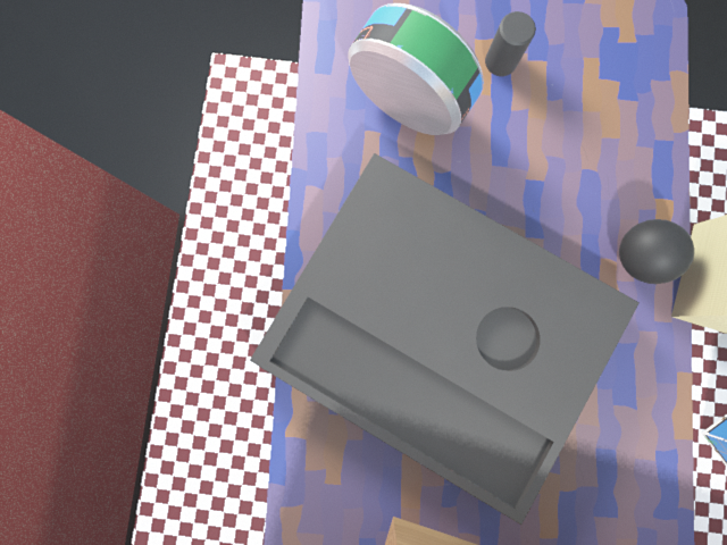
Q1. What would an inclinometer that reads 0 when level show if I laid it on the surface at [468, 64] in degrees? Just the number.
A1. 44

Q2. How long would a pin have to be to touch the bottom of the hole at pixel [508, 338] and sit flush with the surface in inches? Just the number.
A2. 0.3

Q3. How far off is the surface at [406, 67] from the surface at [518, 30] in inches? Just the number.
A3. 3.8

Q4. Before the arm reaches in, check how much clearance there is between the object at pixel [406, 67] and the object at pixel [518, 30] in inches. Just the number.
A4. 1.3

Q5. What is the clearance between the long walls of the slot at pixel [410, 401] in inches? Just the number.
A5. 1.9

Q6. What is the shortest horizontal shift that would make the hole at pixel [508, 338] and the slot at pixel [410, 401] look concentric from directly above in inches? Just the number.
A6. 2.9

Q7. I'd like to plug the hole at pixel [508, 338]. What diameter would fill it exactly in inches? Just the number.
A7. 1.6

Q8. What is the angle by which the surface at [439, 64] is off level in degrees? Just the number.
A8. 23

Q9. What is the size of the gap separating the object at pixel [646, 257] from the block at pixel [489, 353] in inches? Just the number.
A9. 0.6

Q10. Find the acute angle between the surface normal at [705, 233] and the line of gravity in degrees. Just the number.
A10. 90

